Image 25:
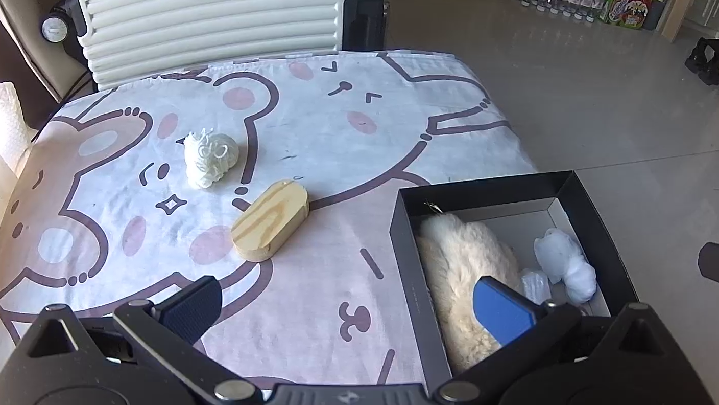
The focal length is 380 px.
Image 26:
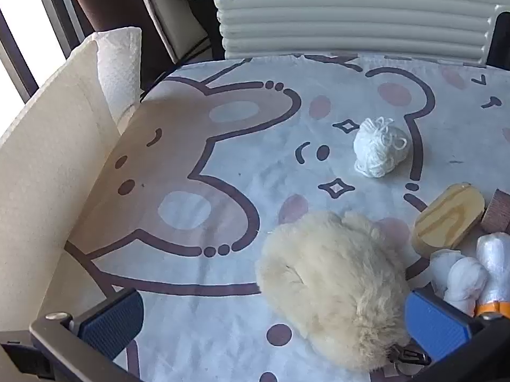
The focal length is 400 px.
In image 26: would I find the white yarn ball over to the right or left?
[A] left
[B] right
B
